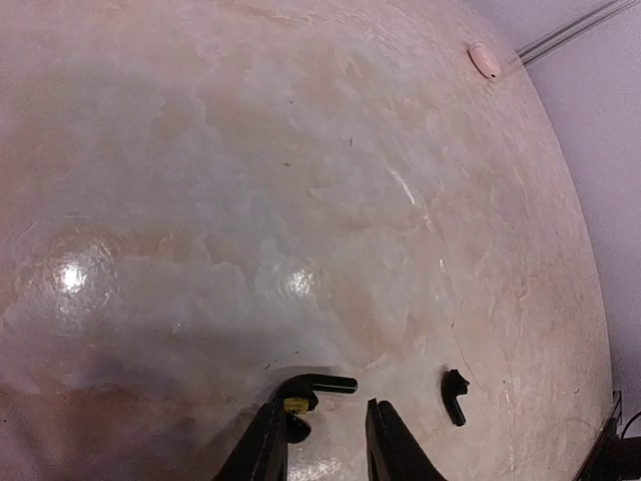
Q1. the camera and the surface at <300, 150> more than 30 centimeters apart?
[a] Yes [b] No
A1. [b]

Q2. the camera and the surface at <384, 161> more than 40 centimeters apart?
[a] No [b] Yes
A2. [a]

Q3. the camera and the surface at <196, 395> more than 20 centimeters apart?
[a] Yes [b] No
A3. [b]

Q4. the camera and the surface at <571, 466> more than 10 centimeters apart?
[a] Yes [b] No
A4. [a]

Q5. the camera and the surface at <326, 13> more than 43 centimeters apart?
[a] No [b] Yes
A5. [a]

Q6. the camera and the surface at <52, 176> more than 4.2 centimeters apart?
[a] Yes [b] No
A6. [a]

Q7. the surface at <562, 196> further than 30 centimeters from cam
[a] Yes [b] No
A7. [a]

